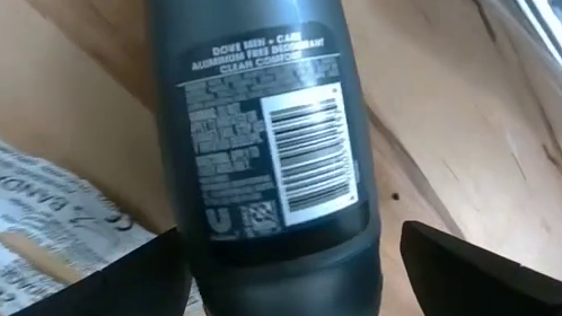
Input: where's the sachet at pixel (5, 218) from the tool tip, lateral vertical and depth
In cm, please.
Output: Left by 8.4 cm; up by 0.9 cm; back by 0.7 cm.
